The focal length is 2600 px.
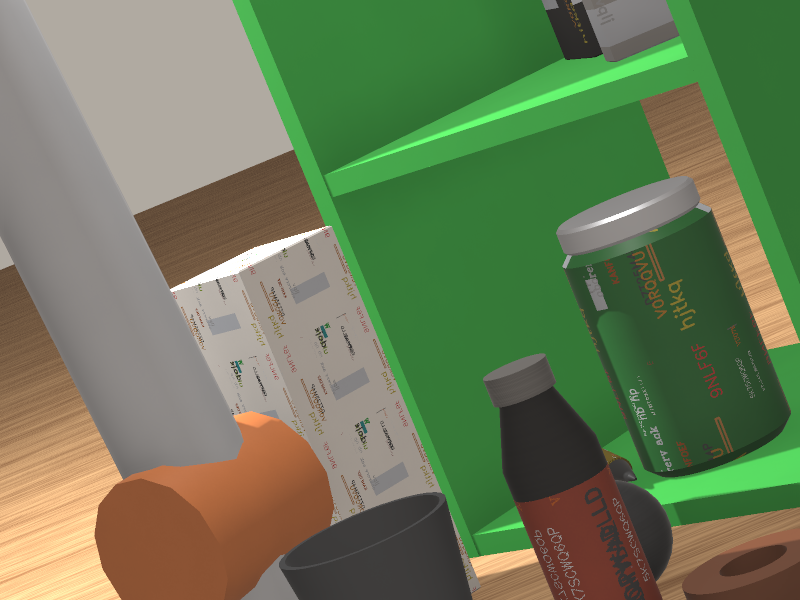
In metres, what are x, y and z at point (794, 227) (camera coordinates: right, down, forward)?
(0.188, -0.034, 1.238)

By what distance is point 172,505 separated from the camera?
49.17 inches

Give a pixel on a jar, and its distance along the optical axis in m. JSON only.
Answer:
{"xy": [673, 328], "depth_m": 1.358}

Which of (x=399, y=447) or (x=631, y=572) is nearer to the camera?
(x=631, y=572)

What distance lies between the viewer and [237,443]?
1285mm

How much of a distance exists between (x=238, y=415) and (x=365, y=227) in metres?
0.160

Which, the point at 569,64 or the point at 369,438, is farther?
the point at 569,64

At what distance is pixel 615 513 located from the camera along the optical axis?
115.0cm

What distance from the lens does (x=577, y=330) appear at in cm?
153.5

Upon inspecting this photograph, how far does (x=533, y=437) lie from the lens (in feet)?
3.747

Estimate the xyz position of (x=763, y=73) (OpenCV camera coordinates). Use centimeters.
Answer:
(17.4, -10.8, 124.3)

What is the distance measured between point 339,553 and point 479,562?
23.5 centimetres

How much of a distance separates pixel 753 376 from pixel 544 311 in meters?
0.181

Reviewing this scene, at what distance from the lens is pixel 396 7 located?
1.482 m

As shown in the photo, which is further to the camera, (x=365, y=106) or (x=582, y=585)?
(x=365, y=106)

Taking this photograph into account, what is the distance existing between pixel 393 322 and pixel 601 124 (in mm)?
226

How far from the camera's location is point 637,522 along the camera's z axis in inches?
48.19

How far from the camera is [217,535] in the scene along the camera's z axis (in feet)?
4.073
